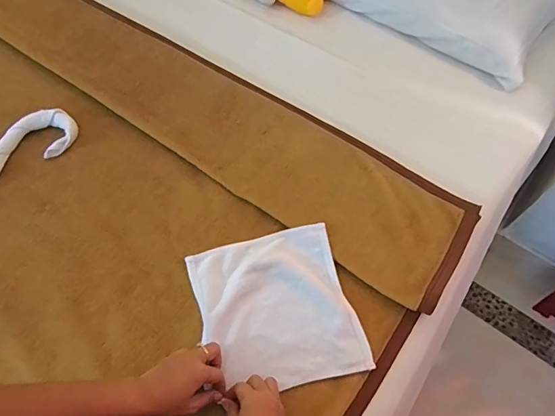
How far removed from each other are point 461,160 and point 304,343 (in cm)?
54.5

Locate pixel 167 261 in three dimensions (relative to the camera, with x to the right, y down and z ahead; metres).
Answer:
(-0.184, 0.090, 0.676)

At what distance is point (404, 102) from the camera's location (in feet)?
3.26

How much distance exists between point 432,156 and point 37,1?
1050mm

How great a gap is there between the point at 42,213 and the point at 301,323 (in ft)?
1.61

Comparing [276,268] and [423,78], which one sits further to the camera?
[423,78]

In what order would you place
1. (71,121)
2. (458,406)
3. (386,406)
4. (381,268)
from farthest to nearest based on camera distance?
1. (458,406)
2. (71,121)
3. (381,268)
4. (386,406)

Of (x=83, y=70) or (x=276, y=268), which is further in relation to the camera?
(x=83, y=70)

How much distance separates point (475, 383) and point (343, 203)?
1025mm

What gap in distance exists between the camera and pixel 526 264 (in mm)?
1314

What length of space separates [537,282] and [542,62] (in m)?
0.65

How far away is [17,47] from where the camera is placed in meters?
0.94

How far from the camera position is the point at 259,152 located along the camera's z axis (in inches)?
32.31

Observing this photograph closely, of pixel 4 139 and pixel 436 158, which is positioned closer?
pixel 4 139

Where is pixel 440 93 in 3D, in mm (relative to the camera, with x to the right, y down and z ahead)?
(386, -272, 1008)

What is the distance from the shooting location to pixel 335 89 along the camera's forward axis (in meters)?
0.99

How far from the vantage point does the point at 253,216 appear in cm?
74.6

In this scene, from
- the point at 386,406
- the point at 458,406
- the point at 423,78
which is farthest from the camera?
the point at 458,406

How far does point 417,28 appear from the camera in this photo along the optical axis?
1073mm

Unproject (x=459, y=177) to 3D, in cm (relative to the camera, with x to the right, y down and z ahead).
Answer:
(37.7, -6.4, 88.6)

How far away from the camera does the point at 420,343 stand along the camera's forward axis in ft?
2.17

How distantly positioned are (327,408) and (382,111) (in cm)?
66.5

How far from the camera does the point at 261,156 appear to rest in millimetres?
815
